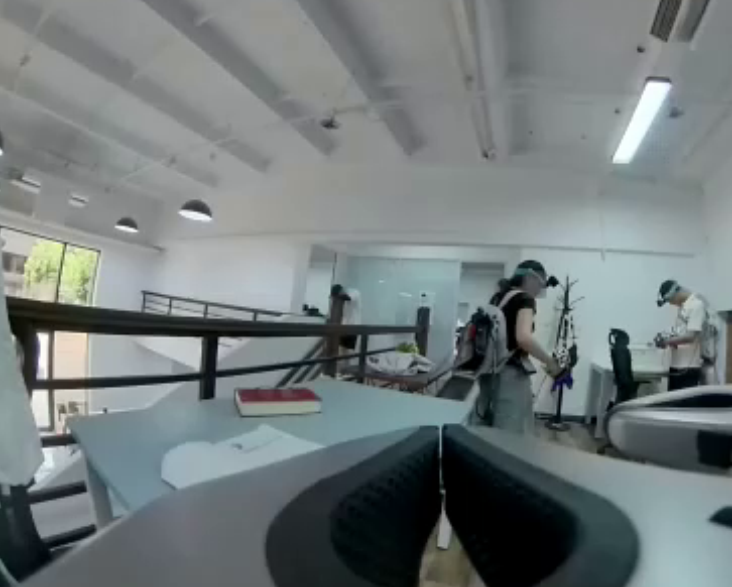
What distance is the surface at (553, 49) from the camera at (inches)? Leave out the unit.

77.3

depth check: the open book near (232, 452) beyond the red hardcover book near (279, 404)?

no

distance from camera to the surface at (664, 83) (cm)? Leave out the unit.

122.8

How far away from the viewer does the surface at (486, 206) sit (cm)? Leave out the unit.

393.1

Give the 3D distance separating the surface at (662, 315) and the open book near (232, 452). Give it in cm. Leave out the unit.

460.1

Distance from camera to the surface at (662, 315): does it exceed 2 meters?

yes

